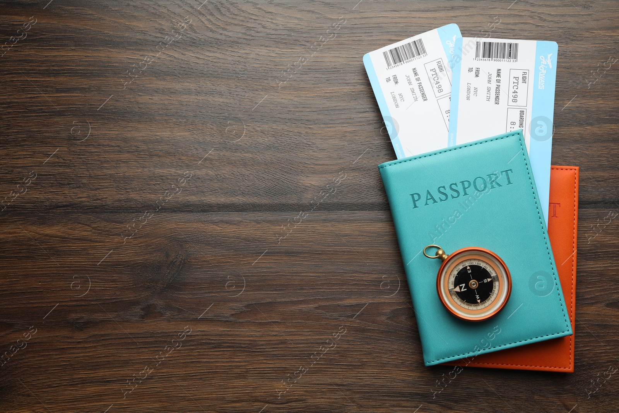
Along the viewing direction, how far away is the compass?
about 28.6 cm
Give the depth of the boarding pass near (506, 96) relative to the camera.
about 30.7 cm
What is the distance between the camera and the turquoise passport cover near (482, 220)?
about 29.5 cm
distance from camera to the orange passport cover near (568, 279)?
about 30.0 cm
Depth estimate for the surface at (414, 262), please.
about 29.9 cm
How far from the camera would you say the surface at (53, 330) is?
about 31.4 cm
